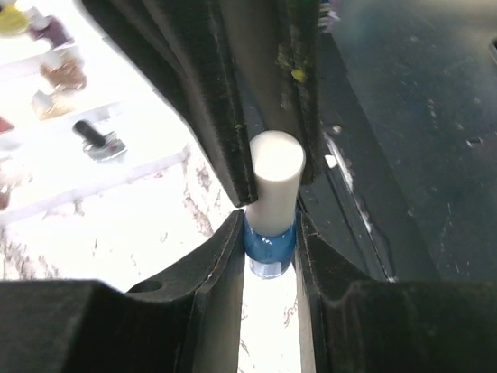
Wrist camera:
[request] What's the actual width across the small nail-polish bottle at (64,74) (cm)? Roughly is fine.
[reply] 5 cm
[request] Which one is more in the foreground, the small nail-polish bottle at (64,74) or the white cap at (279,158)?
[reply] the white cap
